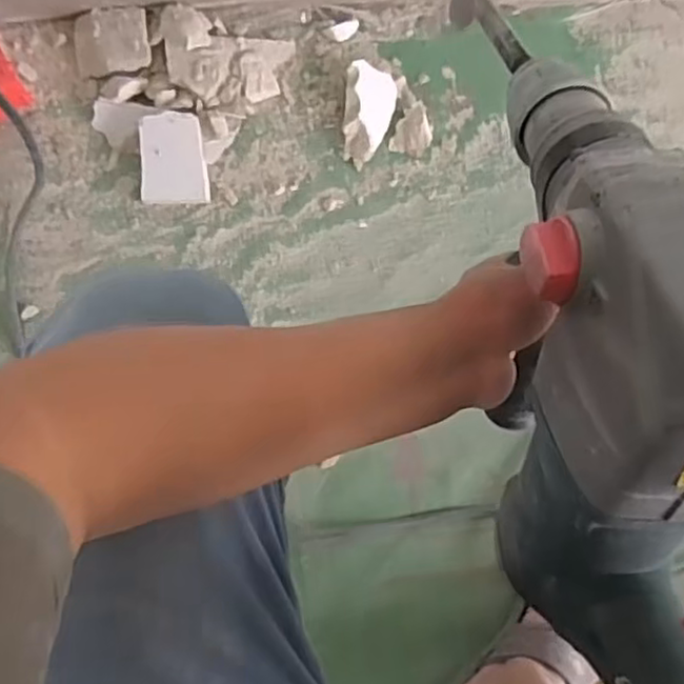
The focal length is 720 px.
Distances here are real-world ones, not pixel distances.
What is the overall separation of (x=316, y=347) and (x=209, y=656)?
171 mm

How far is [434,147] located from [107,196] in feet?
1.128

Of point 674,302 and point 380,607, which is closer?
point 674,302

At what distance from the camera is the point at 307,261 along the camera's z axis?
2.463 ft

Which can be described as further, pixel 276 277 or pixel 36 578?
pixel 276 277

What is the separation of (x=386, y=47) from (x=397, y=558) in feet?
1.793

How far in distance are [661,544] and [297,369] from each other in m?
0.190

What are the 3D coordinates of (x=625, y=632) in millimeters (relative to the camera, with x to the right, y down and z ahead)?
(135, 138, 343)

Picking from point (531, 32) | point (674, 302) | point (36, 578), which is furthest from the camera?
point (531, 32)

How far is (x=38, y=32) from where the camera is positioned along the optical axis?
72.6cm

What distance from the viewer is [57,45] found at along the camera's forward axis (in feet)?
2.379

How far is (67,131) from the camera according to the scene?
0.727m

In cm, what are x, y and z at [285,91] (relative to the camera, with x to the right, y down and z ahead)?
(-5.9, -26.4, 75.8)

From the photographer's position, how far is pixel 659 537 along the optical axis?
0.341m

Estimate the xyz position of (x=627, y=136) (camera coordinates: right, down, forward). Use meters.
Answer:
(0.143, -0.103, 0.360)

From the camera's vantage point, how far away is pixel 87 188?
0.727 m

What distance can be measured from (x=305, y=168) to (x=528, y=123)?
1.229 ft

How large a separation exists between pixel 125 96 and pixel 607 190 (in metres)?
0.545

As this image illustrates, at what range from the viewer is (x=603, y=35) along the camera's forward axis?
2.635ft

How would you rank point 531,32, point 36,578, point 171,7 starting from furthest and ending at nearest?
point 531,32 > point 171,7 > point 36,578

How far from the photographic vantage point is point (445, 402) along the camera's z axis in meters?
0.379

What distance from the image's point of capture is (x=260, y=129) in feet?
2.465

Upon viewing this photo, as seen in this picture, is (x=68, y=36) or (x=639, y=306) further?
(x=68, y=36)
